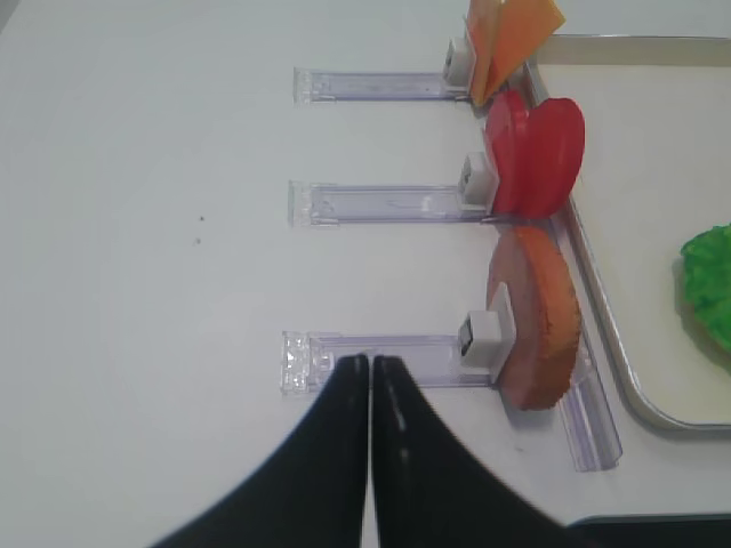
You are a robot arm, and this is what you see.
Q1. Length of the straight line joining the tomato slices at pixel (536, 154) and point (703, 413)? Report lengths in centimeters. Roughly is fine.
A1. 18 cm

Q2. Length of the straight line joining the cheese at pixel (514, 27) and point (369, 113)? Report lengths in centimeters. Roughly is fine.
A2. 14 cm

Q3. Length of the straight line joining point (591, 526) and point (667, 72)? Report lengths in centimeters. Roughly is fine.
A3. 41 cm

Q4. Length of the straight line joining point (55, 34) and point (649, 119)? Report lengths in centimeters. Roughly is fine.
A4. 56 cm

